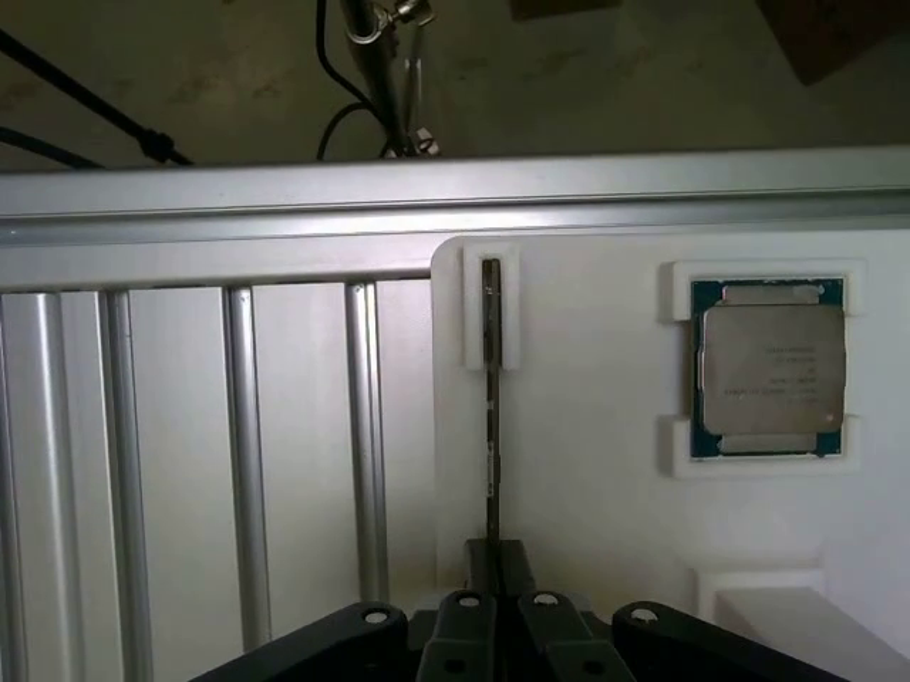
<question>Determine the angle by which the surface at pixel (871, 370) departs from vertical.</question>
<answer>90 degrees</answer>
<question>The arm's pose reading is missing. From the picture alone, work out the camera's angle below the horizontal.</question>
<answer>88 degrees</answer>
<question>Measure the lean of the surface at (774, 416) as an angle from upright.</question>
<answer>86 degrees</answer>
